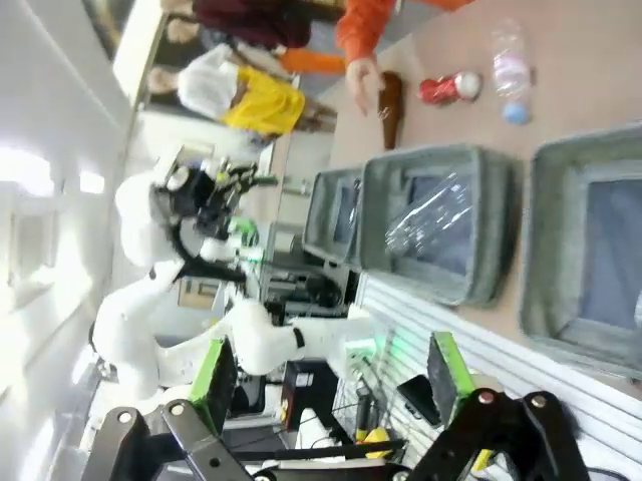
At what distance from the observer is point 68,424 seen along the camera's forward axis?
2.822m

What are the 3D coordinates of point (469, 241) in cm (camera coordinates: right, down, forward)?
(23.0, -1.0, 53.3)

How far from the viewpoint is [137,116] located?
4922 mm

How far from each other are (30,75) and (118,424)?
9.309 feet

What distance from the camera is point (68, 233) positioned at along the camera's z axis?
9.993 ft

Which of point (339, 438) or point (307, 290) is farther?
point (307, 290)

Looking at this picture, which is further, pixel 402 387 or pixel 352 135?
pixel 352 135

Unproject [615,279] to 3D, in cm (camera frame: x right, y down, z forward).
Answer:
(31.8, 3.4, 30.0)

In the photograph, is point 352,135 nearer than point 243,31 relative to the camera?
Yes

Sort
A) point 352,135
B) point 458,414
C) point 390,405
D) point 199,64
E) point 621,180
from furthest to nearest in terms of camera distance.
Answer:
point 199,64, point 352,135, point 390,405, point 621,180, point 458,414

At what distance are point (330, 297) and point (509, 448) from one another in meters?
2.491

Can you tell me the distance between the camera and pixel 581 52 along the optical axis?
0.341 metres

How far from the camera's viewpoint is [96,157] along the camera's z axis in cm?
362.2

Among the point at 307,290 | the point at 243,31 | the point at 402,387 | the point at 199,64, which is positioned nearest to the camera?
the point at 402,387

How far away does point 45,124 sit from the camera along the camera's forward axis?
215.9 cm

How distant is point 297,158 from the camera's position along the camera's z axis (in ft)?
9.856

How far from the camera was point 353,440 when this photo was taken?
102.2cm

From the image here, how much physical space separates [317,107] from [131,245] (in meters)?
2.331

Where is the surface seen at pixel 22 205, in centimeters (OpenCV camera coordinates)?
(-220.7, -30.8, 200.8)

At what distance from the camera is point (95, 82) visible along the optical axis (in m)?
3.035

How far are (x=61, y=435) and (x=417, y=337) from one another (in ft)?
12.301

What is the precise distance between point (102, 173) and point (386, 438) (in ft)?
14.909

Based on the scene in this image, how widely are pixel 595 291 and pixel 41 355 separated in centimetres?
357.0
